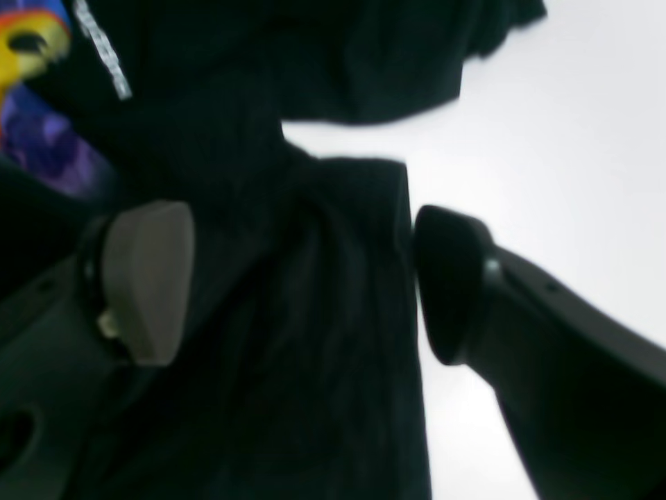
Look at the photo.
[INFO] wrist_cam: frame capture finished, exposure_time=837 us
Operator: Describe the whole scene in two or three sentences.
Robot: Dark, rumpled fabric lies across a plain white surface, filling much of the view. Two dark gripper fingers reach in from the lower left and lower right, with part of the fabric between them. A colorful patch of yellow, purple and other bright tones shows at the upper left.
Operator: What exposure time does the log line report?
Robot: 837 us
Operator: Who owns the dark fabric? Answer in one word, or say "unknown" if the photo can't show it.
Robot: Unknown
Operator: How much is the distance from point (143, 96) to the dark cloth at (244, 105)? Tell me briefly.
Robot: About 5.9 centimeters, straight-line.
